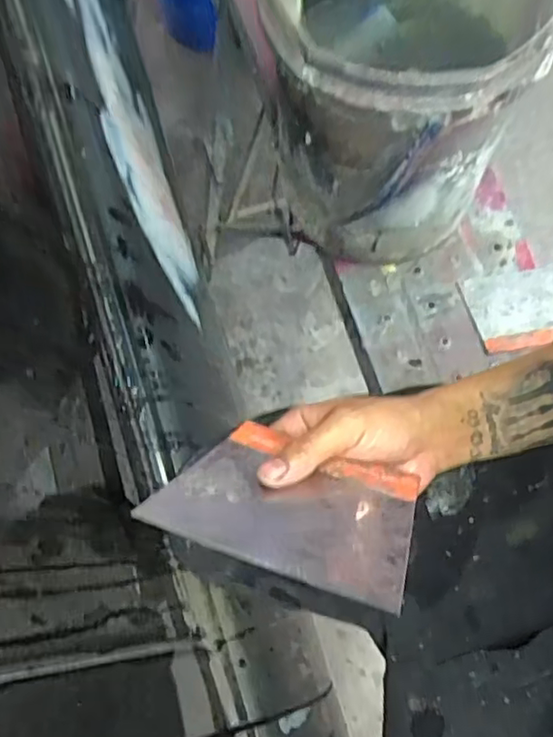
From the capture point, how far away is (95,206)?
0.61 metres

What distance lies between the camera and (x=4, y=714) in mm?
264

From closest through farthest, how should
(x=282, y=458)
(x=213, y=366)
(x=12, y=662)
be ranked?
(x=12, y=662)
(x=282, y=458)
(x=213, y=366)

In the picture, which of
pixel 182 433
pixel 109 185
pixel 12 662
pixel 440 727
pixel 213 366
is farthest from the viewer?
pixel 213 366

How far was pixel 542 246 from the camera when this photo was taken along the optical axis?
1.88 m

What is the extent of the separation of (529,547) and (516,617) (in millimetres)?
50

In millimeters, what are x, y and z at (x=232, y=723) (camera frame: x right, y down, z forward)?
(-34, 282, 462)

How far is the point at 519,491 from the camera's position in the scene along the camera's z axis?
419 mm

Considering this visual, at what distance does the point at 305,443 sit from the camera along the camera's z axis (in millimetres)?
361

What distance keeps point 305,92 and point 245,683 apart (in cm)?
50.8

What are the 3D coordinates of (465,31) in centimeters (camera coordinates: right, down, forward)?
(21.0, -35.7, 77.0)

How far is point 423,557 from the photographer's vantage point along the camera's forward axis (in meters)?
0.41

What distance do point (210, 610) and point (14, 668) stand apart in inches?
8.77

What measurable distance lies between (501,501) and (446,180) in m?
0.40

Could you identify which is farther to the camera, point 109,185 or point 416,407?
point 109,185

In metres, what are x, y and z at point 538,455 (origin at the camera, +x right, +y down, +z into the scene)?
(0.179, 0.062, 0.423)

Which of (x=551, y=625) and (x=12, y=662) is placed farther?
(x=551, y=625)

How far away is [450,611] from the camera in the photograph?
411 mm

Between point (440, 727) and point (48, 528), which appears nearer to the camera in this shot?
point (48, 528)

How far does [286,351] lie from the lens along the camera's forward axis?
182.5 cm

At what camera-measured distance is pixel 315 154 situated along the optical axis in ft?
2.27

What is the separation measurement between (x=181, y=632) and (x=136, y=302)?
0.958ft

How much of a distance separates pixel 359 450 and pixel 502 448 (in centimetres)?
10.7
